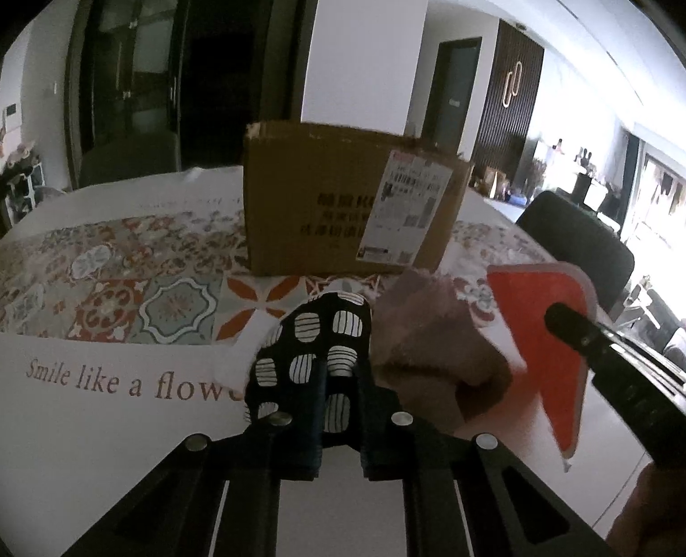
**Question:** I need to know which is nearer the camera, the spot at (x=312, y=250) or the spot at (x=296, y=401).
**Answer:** Should be the spot at (x=296, y=401).

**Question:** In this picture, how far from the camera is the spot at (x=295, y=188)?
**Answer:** Approximately 9.5 inches.

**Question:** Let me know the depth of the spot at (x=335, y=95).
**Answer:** It's about 49.2 inches away.

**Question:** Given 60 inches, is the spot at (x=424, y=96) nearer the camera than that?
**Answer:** no

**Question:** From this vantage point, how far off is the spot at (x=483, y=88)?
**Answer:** 77.7 inches, roughly.

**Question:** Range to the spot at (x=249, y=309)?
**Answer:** Depth: 10.1 inches.

